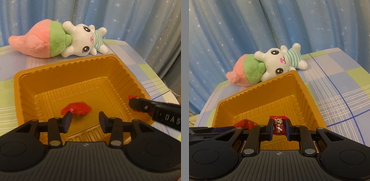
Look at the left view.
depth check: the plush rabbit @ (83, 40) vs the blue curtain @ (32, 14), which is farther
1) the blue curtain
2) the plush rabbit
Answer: 1
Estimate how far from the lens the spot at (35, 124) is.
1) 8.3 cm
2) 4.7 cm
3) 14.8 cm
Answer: 1
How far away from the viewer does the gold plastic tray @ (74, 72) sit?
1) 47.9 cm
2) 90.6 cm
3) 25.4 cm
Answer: 3
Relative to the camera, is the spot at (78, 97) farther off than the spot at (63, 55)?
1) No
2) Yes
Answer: 1
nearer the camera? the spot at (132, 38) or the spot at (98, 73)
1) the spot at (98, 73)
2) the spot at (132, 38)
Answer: 1
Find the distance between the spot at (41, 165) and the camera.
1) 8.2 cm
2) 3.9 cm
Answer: 2
